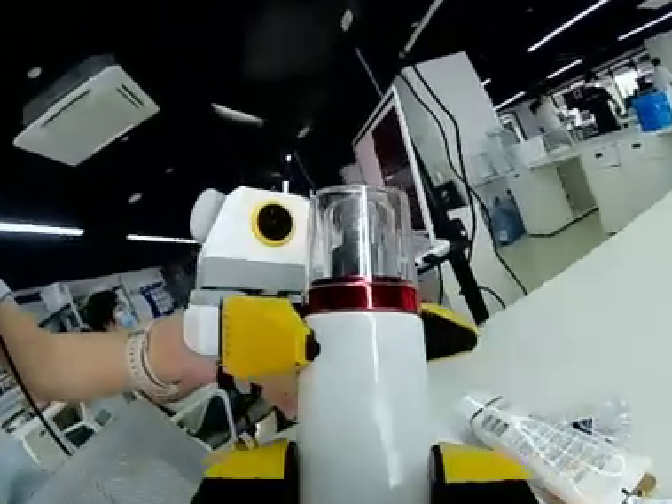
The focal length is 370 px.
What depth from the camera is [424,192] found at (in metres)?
0.512

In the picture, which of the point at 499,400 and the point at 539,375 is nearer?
the point at 499,400

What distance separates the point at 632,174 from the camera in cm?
200.5

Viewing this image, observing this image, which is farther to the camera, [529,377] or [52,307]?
[52,307]

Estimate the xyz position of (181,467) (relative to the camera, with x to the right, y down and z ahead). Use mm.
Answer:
(-160, 210, 305)

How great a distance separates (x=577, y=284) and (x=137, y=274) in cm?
569.5

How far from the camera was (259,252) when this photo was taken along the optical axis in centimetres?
21.4

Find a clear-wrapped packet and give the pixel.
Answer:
[550,458]

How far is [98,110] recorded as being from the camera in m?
2.143

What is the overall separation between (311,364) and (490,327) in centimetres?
46.3

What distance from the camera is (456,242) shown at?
593 millimetres

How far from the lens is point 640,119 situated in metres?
1.808

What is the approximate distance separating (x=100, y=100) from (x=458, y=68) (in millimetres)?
4155

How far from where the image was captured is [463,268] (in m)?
0.682

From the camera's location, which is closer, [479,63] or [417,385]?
[417,385]

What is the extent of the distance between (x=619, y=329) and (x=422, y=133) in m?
4.337

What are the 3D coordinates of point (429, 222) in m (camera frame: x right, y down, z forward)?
(0.131, -0.042, 0.512)

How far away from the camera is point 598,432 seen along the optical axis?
206mm
